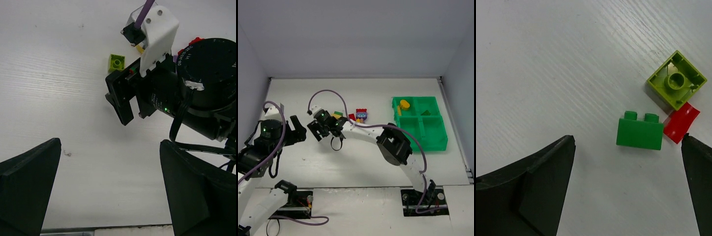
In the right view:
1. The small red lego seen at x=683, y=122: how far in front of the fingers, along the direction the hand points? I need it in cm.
roughly 2.4 cm
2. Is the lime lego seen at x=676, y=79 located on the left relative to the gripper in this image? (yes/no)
no
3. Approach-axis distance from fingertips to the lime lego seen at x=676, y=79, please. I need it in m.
roughly 0.045 m
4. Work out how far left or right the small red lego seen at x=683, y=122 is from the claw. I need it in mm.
43 mm to the right
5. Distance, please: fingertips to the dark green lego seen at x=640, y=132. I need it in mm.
roughly 14 mm
